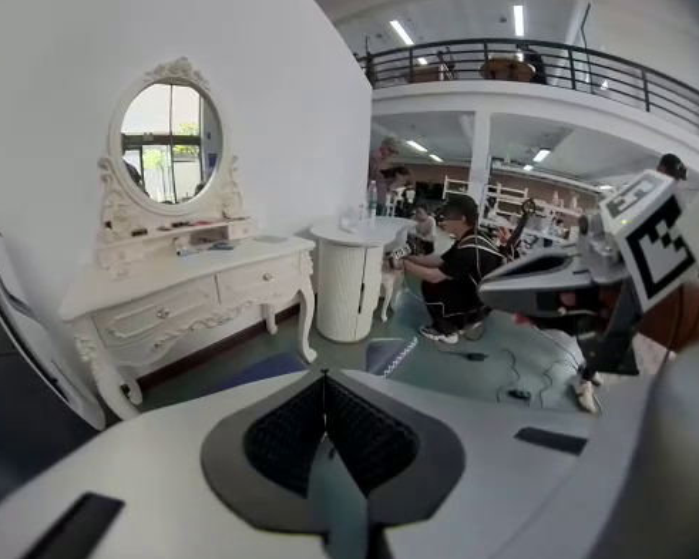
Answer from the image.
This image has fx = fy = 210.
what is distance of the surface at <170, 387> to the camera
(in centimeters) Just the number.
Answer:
87.9
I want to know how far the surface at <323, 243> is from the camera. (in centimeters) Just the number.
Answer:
125.5
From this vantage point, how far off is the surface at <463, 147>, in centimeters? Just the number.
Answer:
490.7
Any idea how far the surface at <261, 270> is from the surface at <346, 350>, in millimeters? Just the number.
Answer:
866
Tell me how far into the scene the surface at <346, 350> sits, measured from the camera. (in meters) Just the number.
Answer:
1.405
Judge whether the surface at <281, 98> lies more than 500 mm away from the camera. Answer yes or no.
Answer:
Yes
